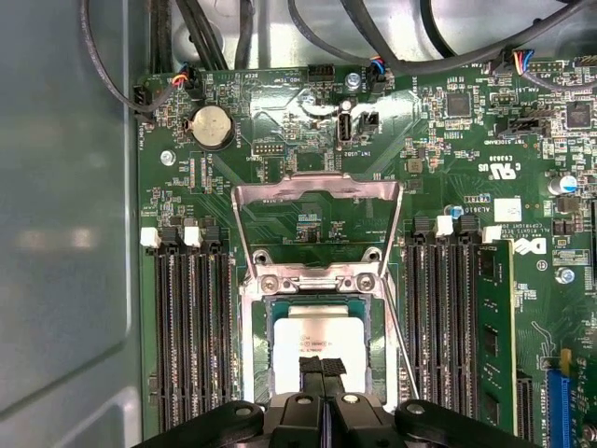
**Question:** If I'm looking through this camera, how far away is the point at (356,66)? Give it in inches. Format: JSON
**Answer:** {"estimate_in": 7.2}

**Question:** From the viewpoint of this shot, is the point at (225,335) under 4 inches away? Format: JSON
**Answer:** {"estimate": false}

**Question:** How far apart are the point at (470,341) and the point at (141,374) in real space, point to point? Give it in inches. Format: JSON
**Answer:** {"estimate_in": 6.5}

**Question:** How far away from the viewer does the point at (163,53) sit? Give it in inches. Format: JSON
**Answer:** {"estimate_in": 7.9}

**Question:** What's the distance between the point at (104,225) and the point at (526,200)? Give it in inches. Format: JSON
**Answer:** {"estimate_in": 7.8}

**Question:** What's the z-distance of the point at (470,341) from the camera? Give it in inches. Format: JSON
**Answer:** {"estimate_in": 6.9}

